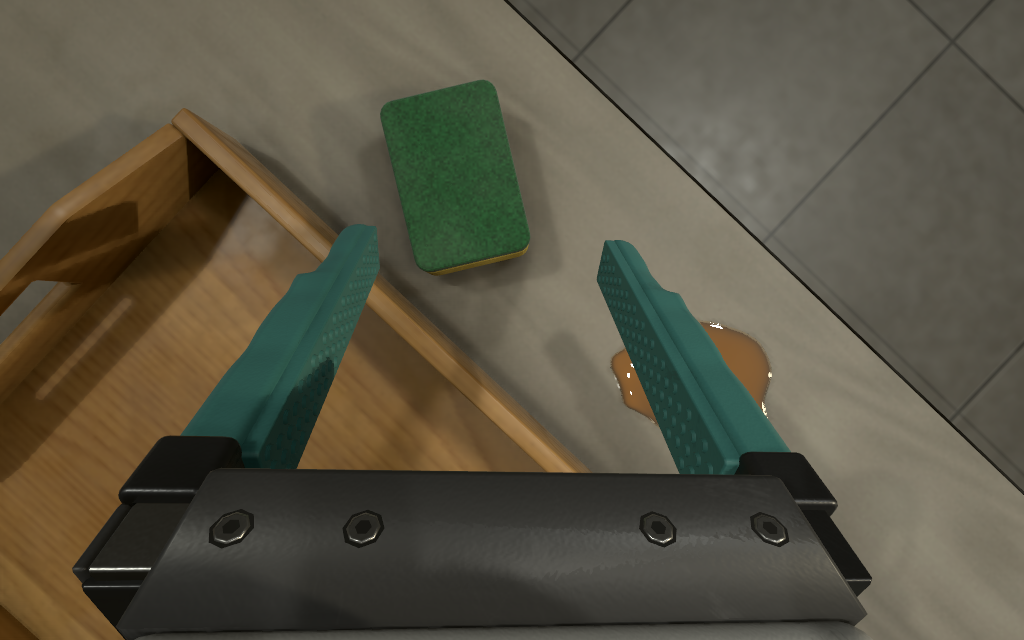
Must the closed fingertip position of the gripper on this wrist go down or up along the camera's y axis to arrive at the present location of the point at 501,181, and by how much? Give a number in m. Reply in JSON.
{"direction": "up", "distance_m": 0.051}

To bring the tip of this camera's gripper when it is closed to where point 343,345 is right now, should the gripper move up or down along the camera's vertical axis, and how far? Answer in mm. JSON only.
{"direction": "down", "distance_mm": 31}

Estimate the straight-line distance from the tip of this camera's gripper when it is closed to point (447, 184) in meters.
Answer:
0.097

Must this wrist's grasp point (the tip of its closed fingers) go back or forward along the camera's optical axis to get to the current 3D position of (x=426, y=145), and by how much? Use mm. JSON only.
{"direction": "forward", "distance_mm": 78}

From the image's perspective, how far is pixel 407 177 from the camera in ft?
0.803

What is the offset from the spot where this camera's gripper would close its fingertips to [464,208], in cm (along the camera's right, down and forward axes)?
(-1.8, -3.6, 7.9)

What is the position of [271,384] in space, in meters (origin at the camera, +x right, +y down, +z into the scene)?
(-0.047, 0.012, 0.088)

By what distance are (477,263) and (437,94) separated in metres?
0.093

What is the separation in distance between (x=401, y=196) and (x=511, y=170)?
0.201 feet

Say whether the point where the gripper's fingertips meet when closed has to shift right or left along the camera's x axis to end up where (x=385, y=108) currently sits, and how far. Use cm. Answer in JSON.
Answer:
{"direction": "left", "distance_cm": 6.1}

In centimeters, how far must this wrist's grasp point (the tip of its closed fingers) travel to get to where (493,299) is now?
11.3

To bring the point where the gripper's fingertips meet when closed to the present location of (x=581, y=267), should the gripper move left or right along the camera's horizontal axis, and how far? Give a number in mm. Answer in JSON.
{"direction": "right", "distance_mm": 50}

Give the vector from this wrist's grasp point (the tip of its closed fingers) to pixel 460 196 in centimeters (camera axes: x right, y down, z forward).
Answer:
(-2.0, -4.3, 7.9)

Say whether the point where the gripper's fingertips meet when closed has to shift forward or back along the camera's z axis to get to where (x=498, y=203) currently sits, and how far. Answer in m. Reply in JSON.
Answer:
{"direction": "forward", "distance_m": 0.079}

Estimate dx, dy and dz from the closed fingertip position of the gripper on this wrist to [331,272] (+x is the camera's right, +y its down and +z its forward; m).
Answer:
(-0.043, 0.011, -0.041)

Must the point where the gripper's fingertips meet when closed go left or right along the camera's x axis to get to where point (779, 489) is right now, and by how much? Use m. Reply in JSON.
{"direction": "right", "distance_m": 0.046}

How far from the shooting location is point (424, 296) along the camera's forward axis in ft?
0.912

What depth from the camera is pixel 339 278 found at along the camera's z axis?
0.125m

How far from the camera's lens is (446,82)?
276mm

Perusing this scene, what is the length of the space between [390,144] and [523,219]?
0.270ft
